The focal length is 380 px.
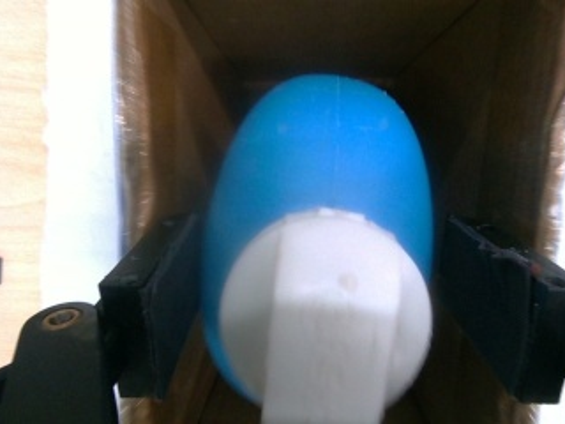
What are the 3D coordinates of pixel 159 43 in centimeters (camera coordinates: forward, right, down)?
(9.7, -3.1, -4.3)

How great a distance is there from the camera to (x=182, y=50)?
116 mm

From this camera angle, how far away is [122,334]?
0.066 m

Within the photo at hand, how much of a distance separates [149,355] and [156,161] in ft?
0.162

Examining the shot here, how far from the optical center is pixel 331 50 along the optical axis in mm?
167

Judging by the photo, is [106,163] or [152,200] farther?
[106,163]

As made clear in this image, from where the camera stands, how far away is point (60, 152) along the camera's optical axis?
0.261 metres

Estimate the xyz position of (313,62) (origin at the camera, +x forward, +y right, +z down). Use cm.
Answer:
(18.9, 1.5, -7.4)

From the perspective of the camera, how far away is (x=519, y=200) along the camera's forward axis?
0.083 meters

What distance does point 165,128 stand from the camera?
4.07 inches

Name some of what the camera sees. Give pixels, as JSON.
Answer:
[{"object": "blue-and-white egg-shaped toy", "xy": [318, 230]}]

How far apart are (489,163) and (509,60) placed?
0.028 metres

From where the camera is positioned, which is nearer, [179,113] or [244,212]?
[244,212]

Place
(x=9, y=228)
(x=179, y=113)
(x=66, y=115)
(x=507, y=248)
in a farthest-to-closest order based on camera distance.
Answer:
(x=9, y=228) > (x=66, y=115) > (x=179, y=113) > (x=507, y=248)

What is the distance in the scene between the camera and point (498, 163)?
0.105 meters

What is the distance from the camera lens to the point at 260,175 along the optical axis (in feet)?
0.262

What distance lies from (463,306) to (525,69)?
0.061 metres

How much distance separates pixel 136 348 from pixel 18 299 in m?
0.283
